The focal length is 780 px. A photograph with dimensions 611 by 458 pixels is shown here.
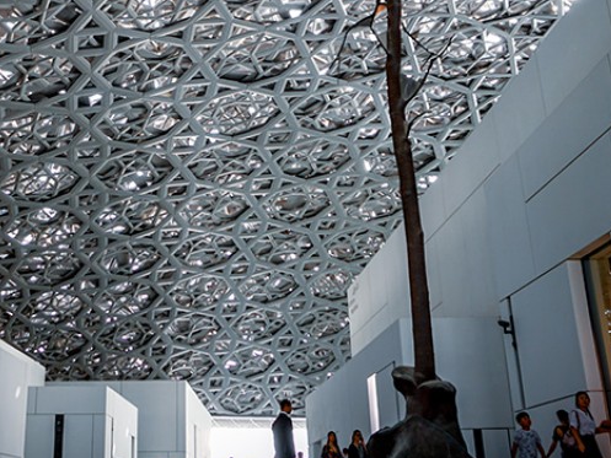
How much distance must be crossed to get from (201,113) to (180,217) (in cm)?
923

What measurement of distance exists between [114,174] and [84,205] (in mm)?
2859

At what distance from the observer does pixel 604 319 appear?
1068cm

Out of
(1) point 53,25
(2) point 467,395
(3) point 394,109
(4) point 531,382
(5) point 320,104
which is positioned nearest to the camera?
(3) point 394,109

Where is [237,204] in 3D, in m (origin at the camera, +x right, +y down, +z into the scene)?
(-3.53, -1.27, 40.41)

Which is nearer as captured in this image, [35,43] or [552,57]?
[552,57]

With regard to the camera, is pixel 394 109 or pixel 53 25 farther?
pixel 53 25

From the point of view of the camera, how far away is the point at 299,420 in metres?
65.9

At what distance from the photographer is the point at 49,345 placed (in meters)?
48.6

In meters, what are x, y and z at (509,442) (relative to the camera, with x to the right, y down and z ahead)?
(3.66, 3.86, 14.24)

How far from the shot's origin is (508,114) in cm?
1572

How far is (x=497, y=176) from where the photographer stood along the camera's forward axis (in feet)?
46.3

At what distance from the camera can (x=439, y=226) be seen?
63.9 ft

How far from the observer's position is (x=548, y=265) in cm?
1168

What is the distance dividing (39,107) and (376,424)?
19.8 m

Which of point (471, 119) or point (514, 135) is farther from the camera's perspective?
point (471, 119)

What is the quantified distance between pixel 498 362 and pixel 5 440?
14989 mm

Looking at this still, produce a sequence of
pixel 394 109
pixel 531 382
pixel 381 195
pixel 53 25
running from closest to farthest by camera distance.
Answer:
pixel 394 109, pixel 531 382, pixel 53 25, pixel 381 195

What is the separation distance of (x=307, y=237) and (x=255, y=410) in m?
21.1

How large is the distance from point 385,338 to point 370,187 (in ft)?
76.5

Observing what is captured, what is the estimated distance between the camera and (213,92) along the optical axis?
1220 inches

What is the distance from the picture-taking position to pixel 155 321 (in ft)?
160

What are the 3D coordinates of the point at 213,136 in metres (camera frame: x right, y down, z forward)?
(-4.05, -4.02, 34.07)
